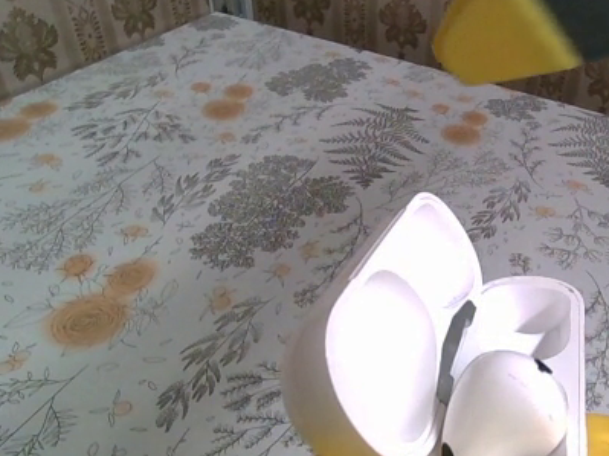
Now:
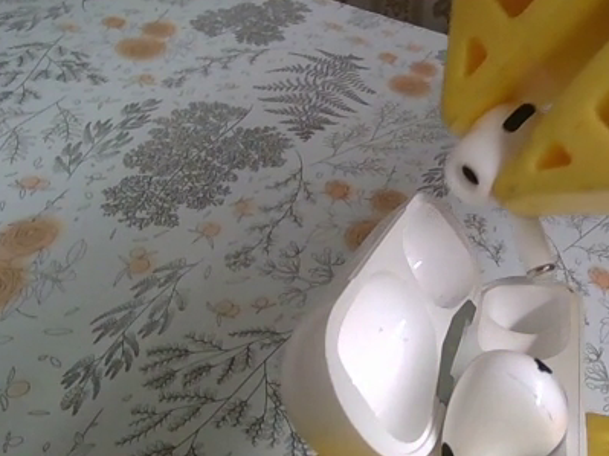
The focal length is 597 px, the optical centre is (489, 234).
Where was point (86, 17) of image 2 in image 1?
[178, 84]
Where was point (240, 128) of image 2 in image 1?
[307, 178]
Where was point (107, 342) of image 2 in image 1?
[194, 369]
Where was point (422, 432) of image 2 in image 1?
moved
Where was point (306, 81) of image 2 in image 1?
[366, 133]
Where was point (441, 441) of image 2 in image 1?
moved
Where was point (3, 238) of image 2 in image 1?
[111, 279]
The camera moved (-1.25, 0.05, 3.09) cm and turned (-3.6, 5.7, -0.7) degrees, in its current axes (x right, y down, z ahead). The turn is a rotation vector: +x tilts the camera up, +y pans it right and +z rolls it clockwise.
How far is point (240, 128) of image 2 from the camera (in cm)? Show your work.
Same point in image 1: (307, 178)
Lens distortion: small
Corrected for the turn = (307, 178) rotated by (3.6, -5.7, 0.7) degrees = (239, 134)
Shift in y = 134 − 128 = 6 px, too small to triangulate
Depth ≈ 46.7 cm
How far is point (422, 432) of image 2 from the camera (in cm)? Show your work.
Same point in image 1: it moved, so can't triangulate
Depth ≈ 7.5 cm
